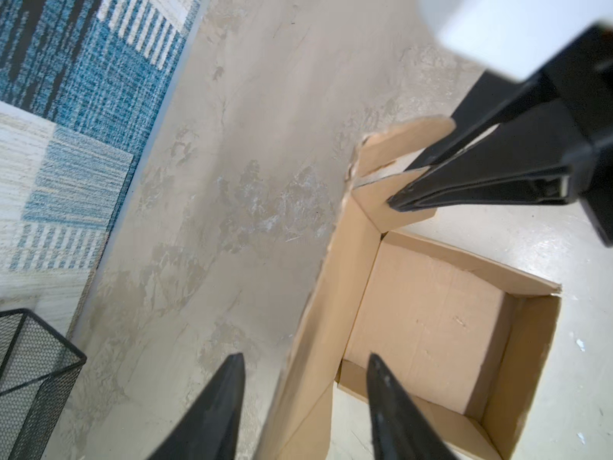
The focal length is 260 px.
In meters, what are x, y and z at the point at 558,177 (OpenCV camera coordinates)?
(0.094, -0.018, 0.097)

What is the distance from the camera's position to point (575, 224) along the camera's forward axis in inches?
10.57

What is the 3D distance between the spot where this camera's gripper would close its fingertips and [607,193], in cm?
14.0

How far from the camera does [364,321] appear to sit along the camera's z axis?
310mm

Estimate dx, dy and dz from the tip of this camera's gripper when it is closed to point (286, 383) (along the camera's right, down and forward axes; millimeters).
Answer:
(-7, 16, 22)

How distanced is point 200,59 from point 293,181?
0.253 m

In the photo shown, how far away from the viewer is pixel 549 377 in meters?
0.266

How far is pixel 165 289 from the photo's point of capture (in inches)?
15.27

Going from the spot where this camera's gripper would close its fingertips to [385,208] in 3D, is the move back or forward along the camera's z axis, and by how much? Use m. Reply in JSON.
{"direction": "forward", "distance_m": 0.074}

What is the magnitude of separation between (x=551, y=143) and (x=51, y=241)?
54.5 centimetres

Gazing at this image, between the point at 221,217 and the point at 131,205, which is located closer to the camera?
the point at 221,217

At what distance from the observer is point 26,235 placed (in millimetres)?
346

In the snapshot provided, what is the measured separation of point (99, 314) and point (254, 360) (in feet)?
0.916

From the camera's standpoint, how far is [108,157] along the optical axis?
0.404m

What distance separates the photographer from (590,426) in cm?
25.5

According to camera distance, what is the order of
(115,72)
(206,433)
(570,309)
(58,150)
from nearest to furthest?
(206,433), (570,309), (58,150), (115,72)

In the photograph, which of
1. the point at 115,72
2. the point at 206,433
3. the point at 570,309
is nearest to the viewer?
the point at 206,433

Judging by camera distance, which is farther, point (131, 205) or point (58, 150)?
point (131, 205)

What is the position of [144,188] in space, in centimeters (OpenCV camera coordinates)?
(-26.3, -6.3, 41.2)

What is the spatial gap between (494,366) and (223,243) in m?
0.347

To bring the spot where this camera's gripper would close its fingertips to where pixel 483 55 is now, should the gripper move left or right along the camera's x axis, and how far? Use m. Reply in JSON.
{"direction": "right", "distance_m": 0.038}

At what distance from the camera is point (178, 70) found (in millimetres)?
423

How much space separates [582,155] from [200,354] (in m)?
0.413

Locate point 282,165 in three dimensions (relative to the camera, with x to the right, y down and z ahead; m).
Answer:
(-0.034, -0.084, 0.354)

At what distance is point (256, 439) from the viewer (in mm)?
336

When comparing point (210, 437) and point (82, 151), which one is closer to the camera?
point (210, 437)

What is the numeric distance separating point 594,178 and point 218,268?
1.195 ft
